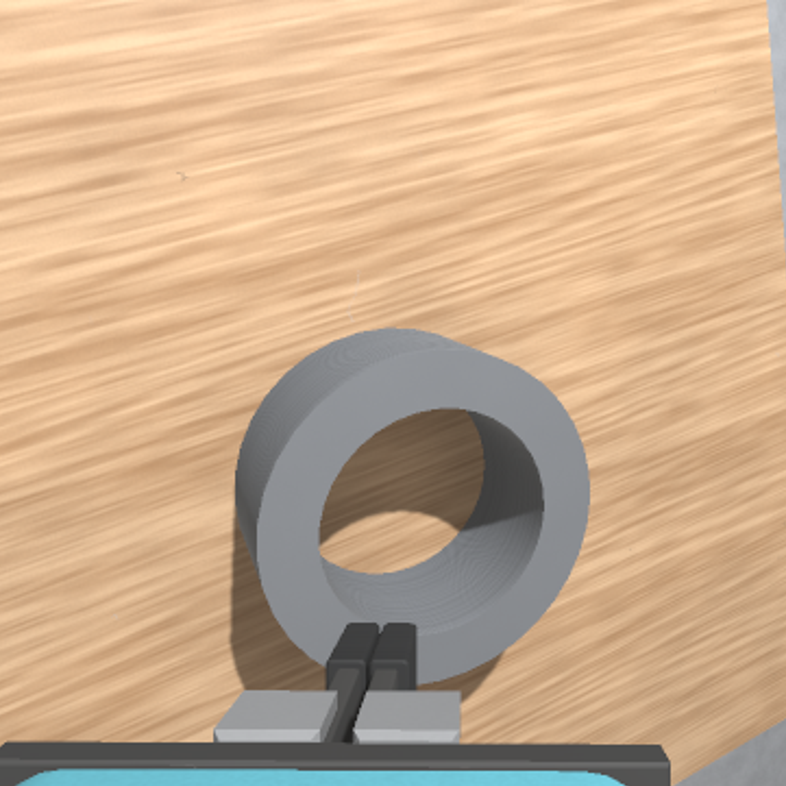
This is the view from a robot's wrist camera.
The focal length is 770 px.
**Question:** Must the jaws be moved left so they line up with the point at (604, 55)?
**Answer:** No.

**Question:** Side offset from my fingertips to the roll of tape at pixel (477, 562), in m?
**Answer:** Right by 0.022m.

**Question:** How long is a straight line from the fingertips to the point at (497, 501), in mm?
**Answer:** 136mm.

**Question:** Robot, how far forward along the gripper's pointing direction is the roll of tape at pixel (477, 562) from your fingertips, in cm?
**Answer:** 12.5cm.

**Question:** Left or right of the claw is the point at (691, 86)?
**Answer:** Right.

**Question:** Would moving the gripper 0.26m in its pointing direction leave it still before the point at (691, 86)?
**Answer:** No.

